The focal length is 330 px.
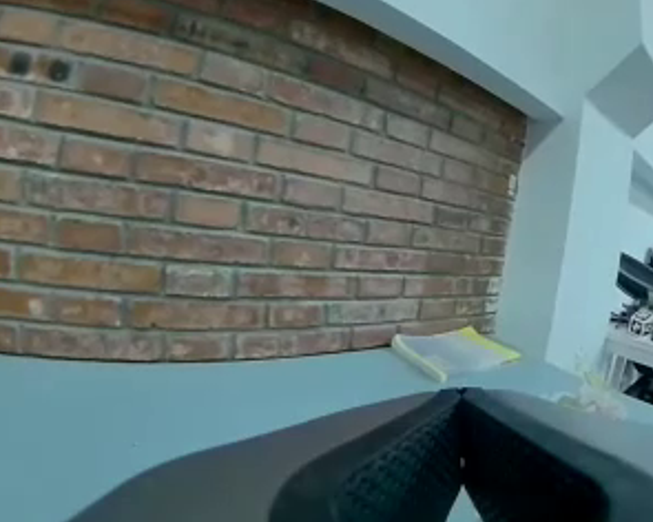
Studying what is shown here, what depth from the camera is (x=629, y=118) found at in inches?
27.22

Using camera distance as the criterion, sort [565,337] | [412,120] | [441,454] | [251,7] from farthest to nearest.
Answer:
[565,337], [412,120], [251,7], [441,454]

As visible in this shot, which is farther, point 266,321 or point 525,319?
point 525,319

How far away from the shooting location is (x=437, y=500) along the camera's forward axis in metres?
0.090

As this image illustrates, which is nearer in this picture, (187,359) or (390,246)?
(187,359)

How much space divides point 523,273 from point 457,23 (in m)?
0.674

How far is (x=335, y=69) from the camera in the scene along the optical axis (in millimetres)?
606

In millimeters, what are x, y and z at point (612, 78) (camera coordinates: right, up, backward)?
(714, 489, -577)

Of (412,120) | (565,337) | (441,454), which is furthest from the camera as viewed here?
(565,337)

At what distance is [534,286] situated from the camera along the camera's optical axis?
0.791m

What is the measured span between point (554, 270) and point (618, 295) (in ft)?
2.439

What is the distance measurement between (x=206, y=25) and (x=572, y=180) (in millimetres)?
882

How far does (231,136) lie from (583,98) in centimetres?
85.2

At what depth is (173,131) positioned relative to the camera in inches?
21.35

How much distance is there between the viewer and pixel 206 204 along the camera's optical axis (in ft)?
1.926

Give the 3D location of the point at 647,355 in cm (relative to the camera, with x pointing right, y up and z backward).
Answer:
(101.2, -35.9, -75.3)

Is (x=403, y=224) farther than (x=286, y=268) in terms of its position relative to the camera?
Yes

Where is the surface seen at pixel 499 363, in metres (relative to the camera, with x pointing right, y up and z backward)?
(0.371, -0.245, -0.674)

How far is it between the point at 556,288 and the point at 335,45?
0.787 m

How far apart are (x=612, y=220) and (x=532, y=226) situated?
313 mm

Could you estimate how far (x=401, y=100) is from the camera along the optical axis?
667mm

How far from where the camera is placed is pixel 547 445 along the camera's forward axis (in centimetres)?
6.3

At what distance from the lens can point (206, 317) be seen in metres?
0.624
